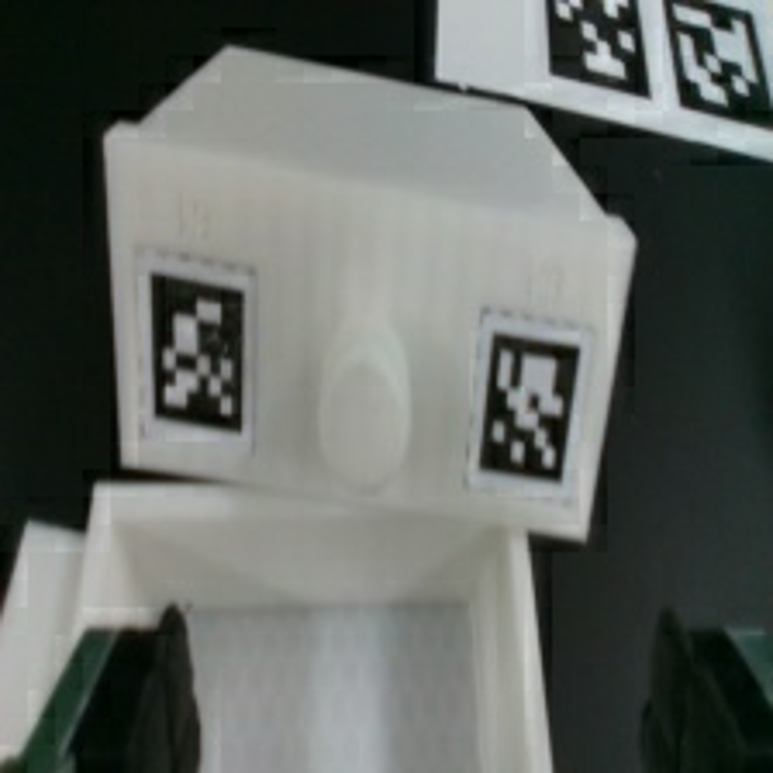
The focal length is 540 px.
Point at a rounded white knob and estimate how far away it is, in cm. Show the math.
Location: (367, 391)
Edges: (319, 407), (408, 407)
Size in the image = 408 - 319 = 89 px
True size ≈ 1.7 cm
Distance = focal length × true size / size in the image = 540 × 1.7 / 89 = 10.3 cm
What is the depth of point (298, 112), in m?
0.145
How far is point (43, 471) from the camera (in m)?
0.172
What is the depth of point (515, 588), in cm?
12.9
